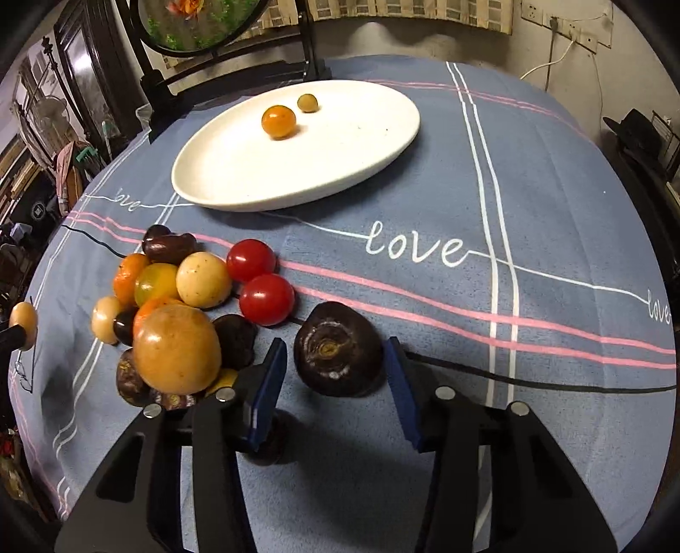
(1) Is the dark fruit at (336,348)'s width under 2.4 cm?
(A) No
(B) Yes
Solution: A
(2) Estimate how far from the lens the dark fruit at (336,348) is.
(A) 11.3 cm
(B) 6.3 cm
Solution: A
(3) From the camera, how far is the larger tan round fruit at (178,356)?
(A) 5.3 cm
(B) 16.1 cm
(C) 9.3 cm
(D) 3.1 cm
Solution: C
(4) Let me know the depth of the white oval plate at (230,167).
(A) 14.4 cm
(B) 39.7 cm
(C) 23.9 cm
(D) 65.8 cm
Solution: C
